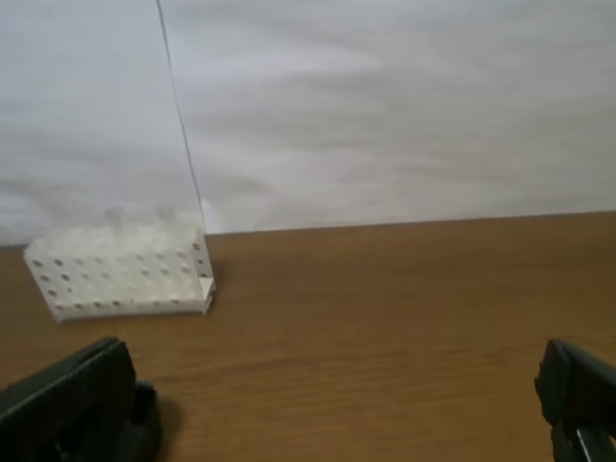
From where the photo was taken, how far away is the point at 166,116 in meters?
0.570

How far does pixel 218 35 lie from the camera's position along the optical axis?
0.517 metres

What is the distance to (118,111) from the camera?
1.869 feet

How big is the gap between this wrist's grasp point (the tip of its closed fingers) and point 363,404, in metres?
0.284

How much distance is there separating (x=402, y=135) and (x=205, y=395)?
1.312 ft

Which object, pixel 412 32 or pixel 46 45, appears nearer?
pixel 412 32

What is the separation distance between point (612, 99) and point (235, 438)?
23.54 inches

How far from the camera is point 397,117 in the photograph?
553 millimetres

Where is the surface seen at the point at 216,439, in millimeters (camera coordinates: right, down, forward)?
(-73, 168, 339)

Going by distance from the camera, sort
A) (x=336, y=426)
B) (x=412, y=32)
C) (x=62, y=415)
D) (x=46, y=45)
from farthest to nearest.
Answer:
(x=46, y=45)
(x=412, y=32)
(x=336, y=426)
(x=62, y=415)

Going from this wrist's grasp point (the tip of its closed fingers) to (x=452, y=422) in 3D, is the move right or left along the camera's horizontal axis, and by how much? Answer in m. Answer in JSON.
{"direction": "right", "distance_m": 0.109}

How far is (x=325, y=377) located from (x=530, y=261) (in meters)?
0.310

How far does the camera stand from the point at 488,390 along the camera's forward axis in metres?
0.350

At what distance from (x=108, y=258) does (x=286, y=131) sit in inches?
10.66

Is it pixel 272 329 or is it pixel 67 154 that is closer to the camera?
pixel 272 329

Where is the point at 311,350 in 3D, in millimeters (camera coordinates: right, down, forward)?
(4, 119, 416)

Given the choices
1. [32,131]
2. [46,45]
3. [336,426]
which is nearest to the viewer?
[336,426]

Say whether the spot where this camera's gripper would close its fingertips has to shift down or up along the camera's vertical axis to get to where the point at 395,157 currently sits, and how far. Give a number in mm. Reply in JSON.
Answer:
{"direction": "up", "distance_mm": 133}

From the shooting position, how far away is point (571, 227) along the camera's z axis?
1.873 feet

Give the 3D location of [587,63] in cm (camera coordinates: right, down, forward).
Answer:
(35.1, -21.1, 50.1)

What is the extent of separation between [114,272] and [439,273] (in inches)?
14.68

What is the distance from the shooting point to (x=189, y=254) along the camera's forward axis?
1.482 feet

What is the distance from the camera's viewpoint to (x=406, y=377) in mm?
373

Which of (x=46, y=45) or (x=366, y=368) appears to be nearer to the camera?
(x=366, y=368)

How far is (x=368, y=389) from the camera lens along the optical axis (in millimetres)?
367

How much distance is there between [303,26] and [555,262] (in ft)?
1.394

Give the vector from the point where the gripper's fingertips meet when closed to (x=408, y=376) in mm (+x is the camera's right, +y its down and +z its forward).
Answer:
(85, 103, 277)
